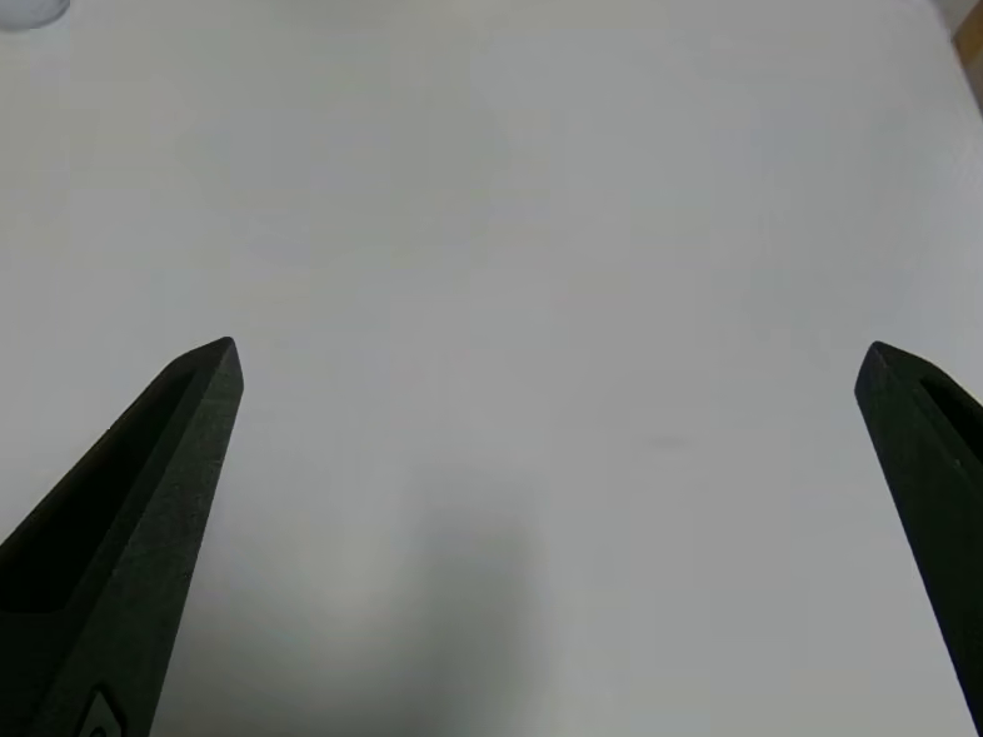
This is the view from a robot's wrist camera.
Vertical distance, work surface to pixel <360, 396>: 0 mm.
